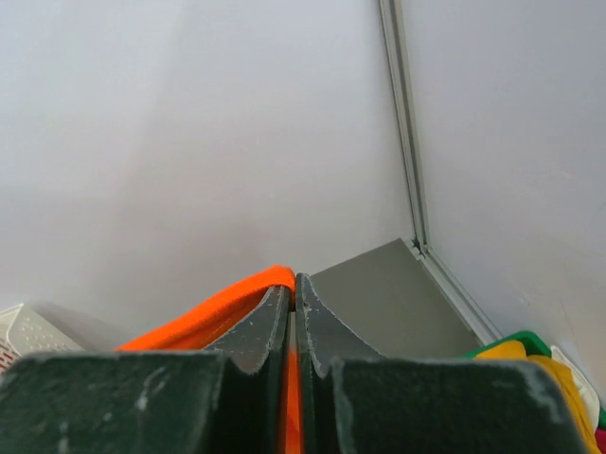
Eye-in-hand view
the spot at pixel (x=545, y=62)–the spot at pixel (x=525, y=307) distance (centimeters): 38.7
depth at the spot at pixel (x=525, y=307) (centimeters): 59.2
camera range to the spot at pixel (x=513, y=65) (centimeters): 41.0
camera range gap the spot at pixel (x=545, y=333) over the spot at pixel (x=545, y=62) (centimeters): 19.6
